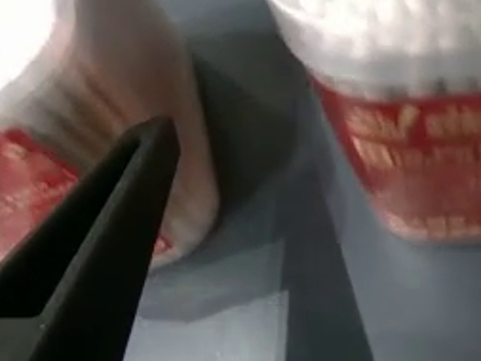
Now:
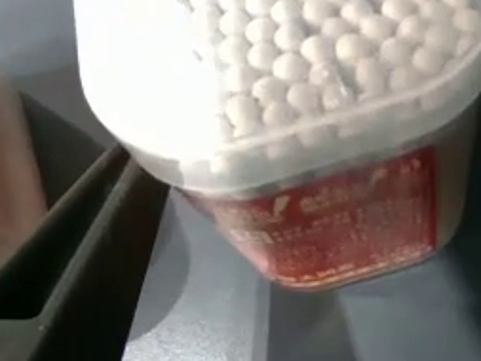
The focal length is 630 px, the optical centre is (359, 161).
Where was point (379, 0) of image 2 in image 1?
out of view
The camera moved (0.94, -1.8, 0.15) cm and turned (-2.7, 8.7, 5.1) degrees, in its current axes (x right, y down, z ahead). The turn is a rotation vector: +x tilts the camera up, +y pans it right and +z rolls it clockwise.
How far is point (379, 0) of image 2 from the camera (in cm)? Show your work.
In image 1: out of view, so can't triangulate
Depth: about 9.8 cm
